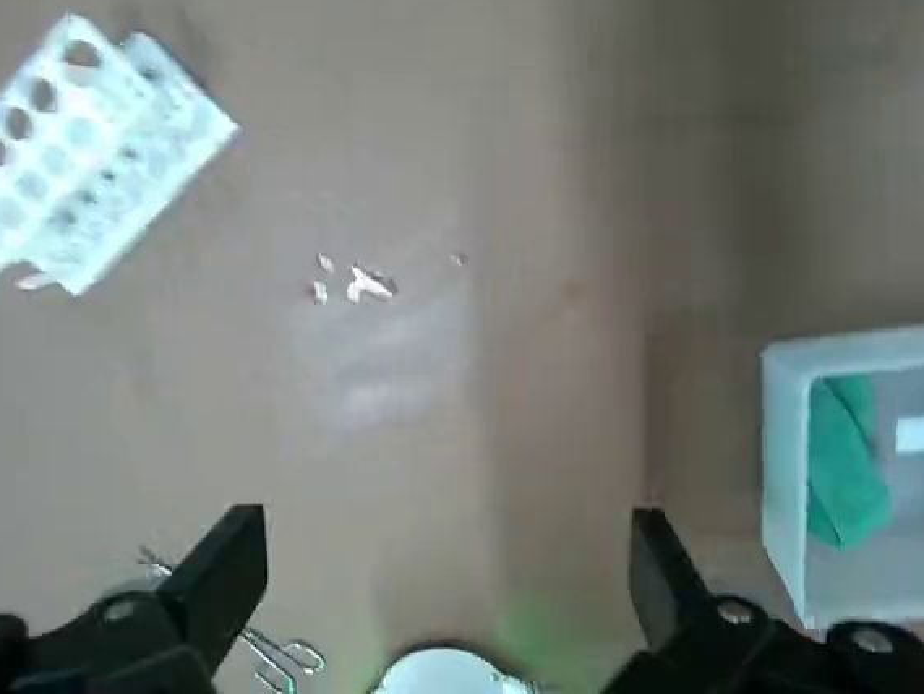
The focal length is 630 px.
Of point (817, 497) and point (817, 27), point (817, 27) is lower.
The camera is 55 centimeters above the table.
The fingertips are 41 centimeters off the table.
